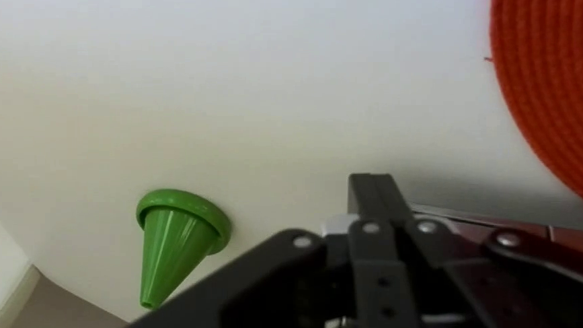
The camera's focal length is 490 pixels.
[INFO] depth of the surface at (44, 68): 27.0 cm
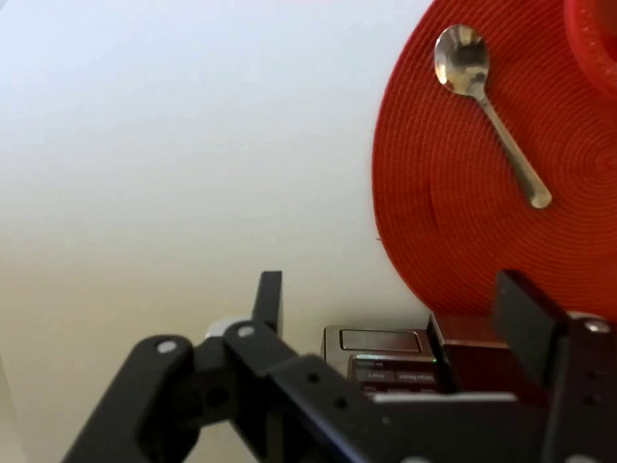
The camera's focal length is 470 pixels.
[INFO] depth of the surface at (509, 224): 38.9 cm
